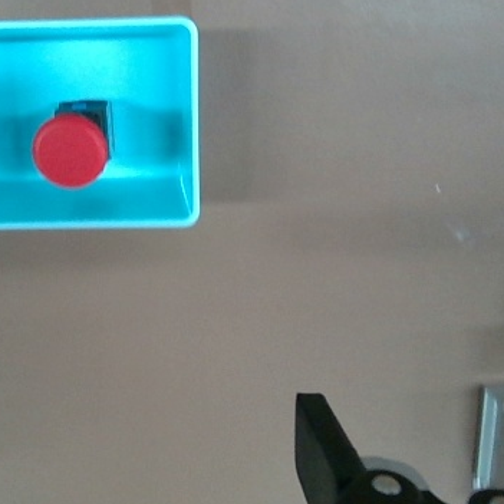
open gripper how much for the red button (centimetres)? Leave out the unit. 3.7
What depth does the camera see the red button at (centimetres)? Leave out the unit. 27.9
